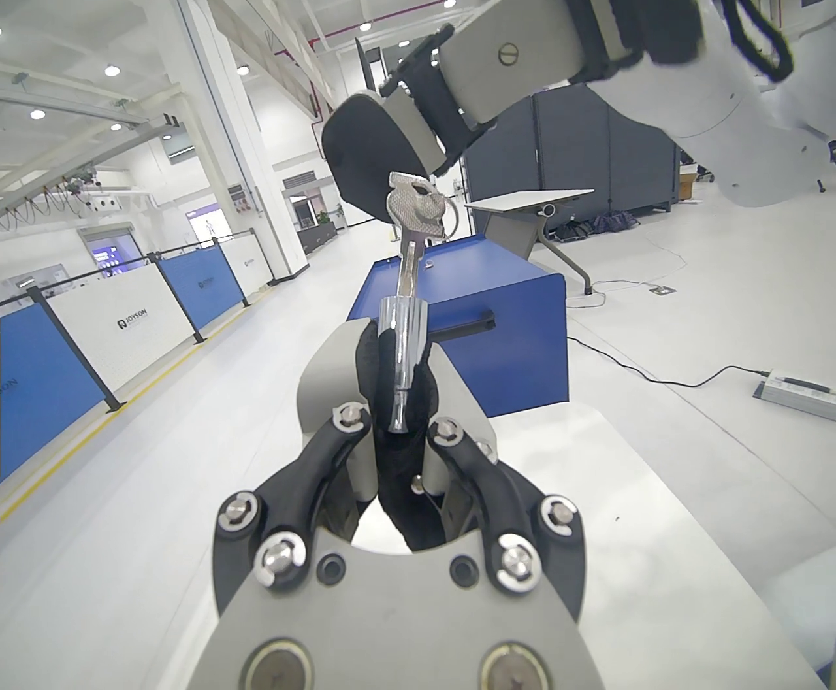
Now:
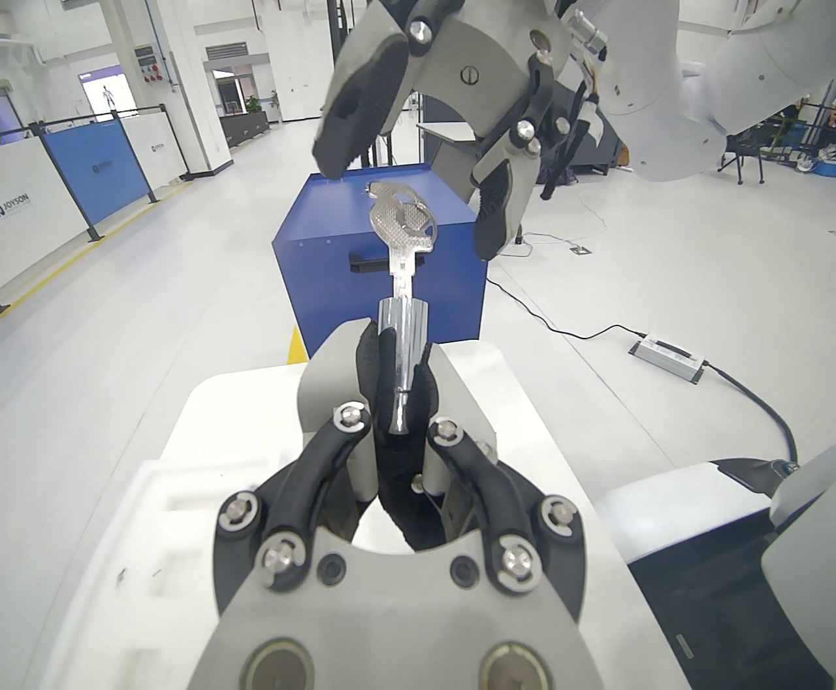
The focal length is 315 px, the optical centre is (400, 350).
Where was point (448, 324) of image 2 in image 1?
[533, 387]
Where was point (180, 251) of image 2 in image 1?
[267, 345]
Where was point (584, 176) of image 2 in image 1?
[646, 217]
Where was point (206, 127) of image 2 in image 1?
[286, 241]
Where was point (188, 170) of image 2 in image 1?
[273, 277]
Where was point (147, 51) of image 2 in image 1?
[238, 189]
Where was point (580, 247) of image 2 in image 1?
[662, 287]
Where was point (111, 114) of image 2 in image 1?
[212, 240]
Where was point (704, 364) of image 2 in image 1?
out of view
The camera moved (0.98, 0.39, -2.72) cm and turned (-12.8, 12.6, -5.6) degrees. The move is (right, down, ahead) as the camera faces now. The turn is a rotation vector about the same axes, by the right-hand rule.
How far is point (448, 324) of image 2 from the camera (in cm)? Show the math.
Match in image 1: (533, 387)
Lens distortion: small
Without the rotation = (533, 387) rotated by (12.8, -12.6, 5.6) degrees = (456, 325)
Disparity in x = 456 - 448 = 8 px, too small to triangulate
Estimated depth: about 69.7 cm
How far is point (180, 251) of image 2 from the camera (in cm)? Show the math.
Match in image 1: (267, 345)
Lens distortion: small
Without the rotation = (267, 345) rotated by (12.8, -12.6, 5.6) degrees = (173, 248)
Disparity in x = 173 - 180 = -7 px, too small to triangulate
Estimated depth: about 277.7 cm
